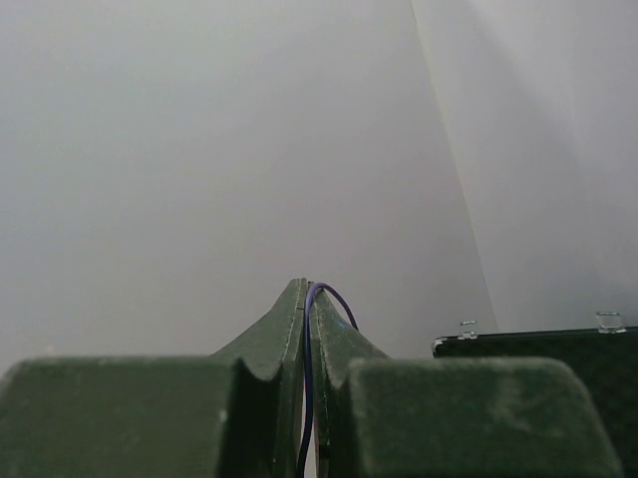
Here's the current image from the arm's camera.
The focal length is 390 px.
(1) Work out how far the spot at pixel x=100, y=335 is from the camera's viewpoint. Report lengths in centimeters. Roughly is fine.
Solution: 45 centimeters
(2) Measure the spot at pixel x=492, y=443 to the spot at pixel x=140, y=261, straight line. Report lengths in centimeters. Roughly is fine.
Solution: 49 centimeters
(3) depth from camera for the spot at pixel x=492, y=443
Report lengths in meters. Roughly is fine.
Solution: 0.03 meters
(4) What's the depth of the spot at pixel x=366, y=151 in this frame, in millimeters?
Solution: 629 millimeters
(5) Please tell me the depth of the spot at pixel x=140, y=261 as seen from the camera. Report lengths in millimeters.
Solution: 472 millimeters
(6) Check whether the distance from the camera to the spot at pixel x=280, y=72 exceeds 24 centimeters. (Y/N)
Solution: Y
